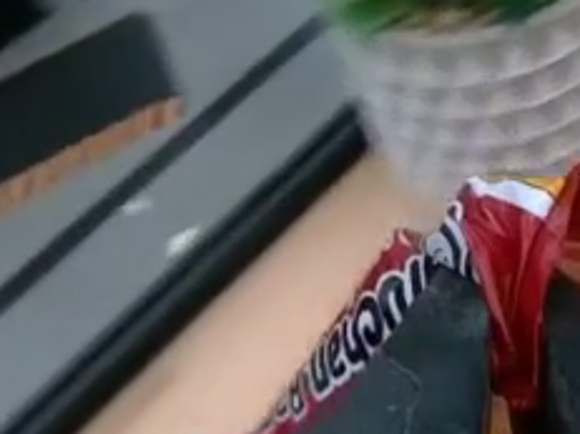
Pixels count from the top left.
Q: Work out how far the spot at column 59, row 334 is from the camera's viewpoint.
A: About 1.63 meters.
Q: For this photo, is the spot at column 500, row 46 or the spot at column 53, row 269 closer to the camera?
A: The spot at column 500, row 46 is closer to the camera.
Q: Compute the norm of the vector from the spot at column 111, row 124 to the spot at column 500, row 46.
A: About 1.77 meters apart.
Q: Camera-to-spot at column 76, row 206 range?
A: 1.84 meters or so.
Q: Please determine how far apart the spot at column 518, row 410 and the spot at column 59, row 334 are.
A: 1.62 meters
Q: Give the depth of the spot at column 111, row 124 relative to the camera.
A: It's 1.97 meters away.
